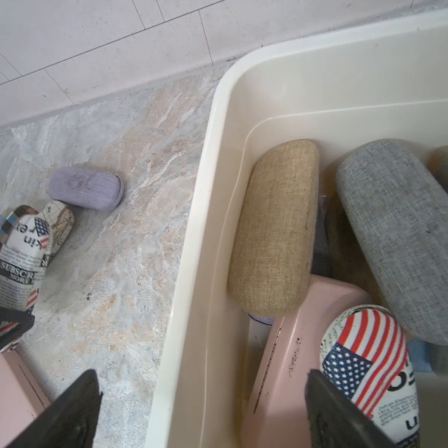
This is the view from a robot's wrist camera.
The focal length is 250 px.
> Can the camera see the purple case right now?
Yes.
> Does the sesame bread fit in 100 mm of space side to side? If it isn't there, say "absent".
absent
